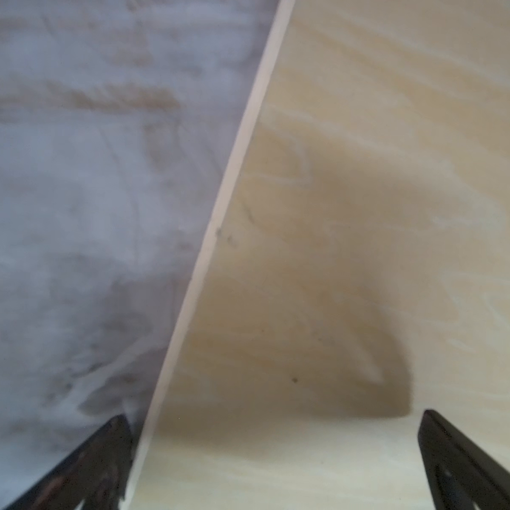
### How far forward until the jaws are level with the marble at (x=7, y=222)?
About 1.0 centimeters.

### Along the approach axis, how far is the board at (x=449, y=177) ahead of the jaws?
About 2.8 centimeters.

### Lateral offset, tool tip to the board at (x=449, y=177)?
Right: 5.3 centimeters.

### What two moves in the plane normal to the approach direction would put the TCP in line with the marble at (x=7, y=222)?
Left: 7.1 centimeters; up: 6.4 centimeters.

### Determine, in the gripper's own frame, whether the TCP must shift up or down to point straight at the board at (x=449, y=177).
Up.

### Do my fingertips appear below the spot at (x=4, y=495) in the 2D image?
No.

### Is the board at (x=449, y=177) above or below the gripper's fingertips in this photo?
Above.

